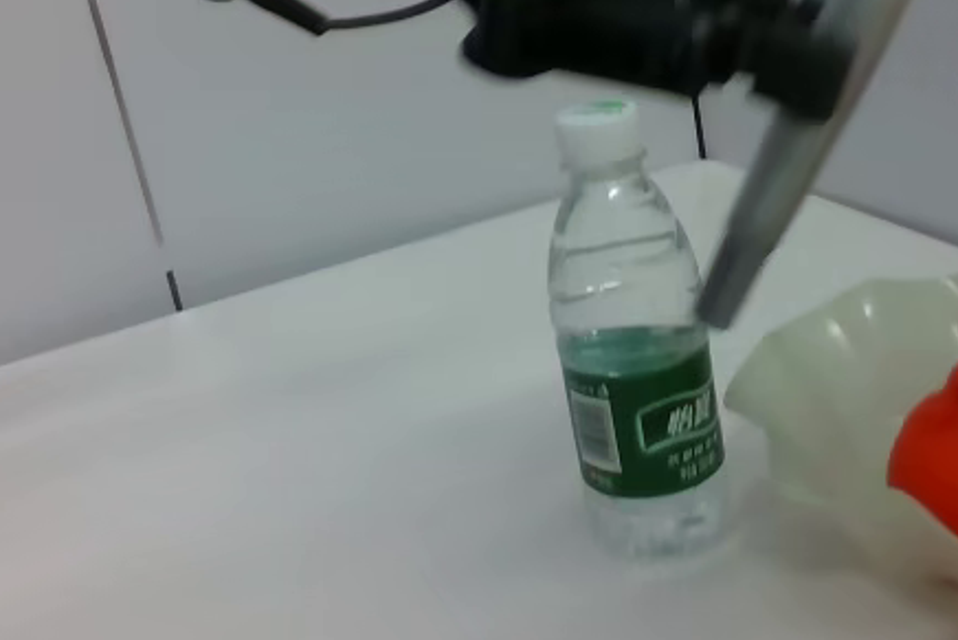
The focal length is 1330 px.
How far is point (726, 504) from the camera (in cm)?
53.5
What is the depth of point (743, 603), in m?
0.49
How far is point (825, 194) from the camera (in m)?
0.90
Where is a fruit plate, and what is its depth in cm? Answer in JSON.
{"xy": [831, 383], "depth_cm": 57.3}
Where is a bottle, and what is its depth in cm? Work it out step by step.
Position in the image: (622, 278)
Edges: (598, 102), (662, 555)
Apparent size = √((662 − 598)² + (555 − 102)²) = 457 px
True size ≈ 18.0 cm
Depth = focal length × true size / apparent size = 1330 × 18.0 / 457 = 52.4 cm
